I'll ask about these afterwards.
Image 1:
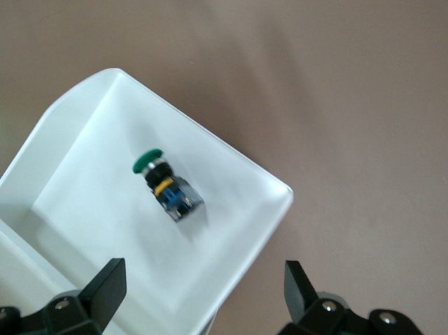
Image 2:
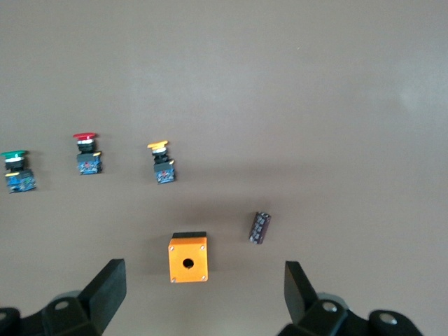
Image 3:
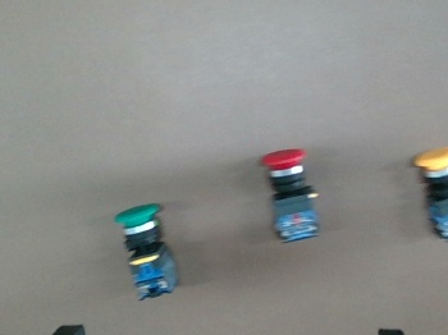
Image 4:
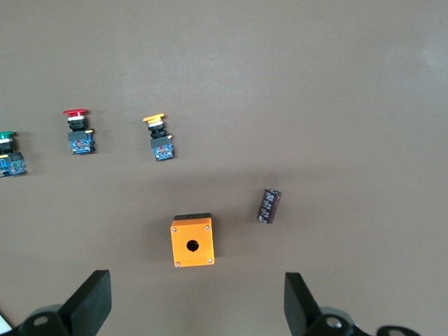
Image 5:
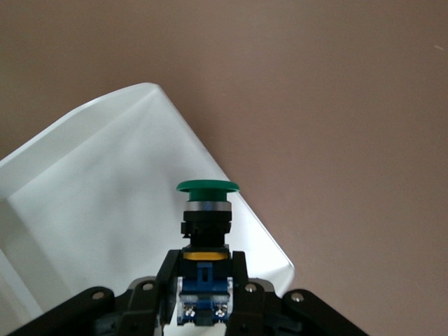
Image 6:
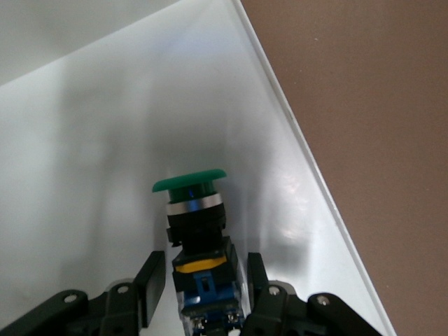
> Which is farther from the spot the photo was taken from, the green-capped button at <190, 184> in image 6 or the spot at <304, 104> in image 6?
the spot at <304, 104> in image 6
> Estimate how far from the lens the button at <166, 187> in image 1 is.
27.8 cm
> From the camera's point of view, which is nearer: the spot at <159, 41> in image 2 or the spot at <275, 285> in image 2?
the spot at <159, 41> in image 2
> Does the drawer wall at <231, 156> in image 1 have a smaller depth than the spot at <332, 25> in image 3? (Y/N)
Y
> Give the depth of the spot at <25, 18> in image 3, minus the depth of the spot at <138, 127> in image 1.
12.4 cm
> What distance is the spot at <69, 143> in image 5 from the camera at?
29.3 cm
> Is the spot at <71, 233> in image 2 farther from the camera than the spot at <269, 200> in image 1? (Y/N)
Y
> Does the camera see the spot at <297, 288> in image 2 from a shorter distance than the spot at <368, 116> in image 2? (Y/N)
Y
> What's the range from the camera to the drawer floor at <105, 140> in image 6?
16.7 cm
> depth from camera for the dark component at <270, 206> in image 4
55.2 cm
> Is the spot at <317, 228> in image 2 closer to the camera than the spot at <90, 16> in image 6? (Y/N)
N
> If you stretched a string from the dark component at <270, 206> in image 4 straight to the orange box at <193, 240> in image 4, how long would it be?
15.4 cm
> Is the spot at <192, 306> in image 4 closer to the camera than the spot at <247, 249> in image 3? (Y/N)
N
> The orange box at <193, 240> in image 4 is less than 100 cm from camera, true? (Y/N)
Y
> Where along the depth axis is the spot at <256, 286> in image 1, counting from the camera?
36.4 cm
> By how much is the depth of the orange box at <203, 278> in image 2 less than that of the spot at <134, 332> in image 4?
9.3 cm
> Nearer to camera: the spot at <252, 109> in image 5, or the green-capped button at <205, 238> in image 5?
the green-capped button at <205, 238> in image 5
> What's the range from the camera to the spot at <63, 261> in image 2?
57.2 cm
